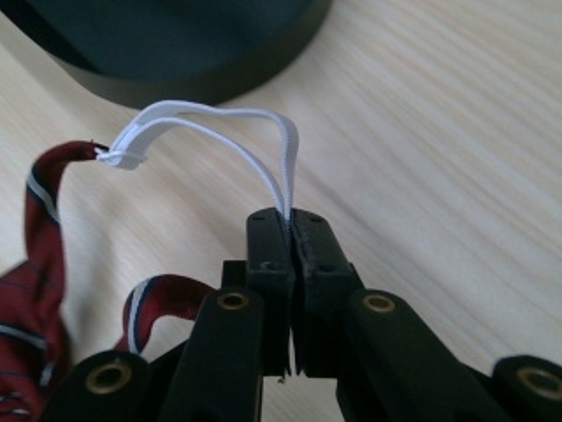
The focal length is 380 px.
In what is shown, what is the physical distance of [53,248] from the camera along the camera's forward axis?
0.155 metres

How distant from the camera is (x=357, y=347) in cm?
6.5

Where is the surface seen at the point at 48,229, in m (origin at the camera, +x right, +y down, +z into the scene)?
(-0.100, 0.008, 0.154)

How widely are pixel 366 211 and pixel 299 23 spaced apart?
8.2 cm

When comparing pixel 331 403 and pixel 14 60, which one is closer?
pixel 331 403

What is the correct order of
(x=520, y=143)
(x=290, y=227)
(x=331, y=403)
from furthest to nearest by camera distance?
(x=520, y=143) → (x=331, y=403) → (x=290, y=227)

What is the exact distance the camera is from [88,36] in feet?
0.586

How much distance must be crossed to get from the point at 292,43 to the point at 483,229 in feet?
0.360

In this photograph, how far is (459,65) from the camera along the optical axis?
175mm

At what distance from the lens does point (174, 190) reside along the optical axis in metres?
0.165

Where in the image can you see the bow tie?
(6, 334)

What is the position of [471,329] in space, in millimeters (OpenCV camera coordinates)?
(73, 46, 154)

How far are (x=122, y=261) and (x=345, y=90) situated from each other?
124 mm

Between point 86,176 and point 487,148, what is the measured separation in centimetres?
17.5

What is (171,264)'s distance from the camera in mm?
159

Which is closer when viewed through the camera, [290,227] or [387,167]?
[290,227]

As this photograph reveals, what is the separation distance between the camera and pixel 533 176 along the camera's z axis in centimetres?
16.6

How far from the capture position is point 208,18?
17.9 centimetres
